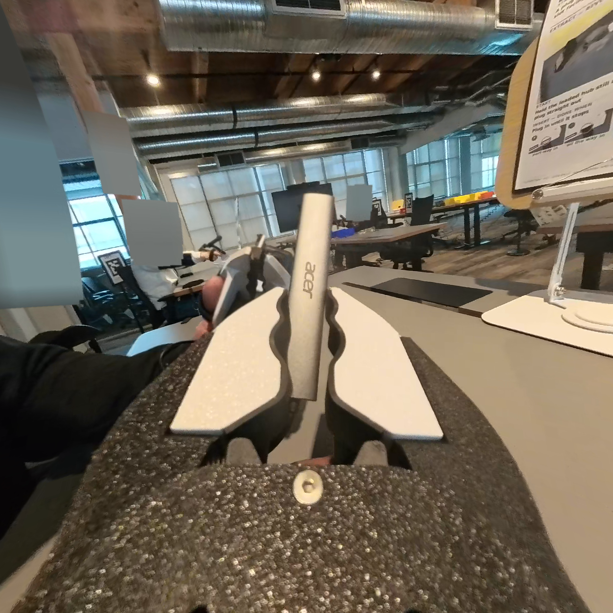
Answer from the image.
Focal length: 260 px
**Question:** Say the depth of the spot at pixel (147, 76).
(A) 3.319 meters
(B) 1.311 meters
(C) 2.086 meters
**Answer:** A

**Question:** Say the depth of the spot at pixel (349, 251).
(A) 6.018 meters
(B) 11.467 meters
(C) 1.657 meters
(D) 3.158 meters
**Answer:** D

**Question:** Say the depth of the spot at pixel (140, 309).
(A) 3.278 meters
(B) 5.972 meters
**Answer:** A

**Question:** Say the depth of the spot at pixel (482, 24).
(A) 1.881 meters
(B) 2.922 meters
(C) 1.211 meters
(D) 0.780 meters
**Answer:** B

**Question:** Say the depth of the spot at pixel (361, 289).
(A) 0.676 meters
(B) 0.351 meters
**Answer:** A

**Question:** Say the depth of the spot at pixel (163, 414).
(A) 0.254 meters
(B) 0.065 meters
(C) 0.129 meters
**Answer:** B

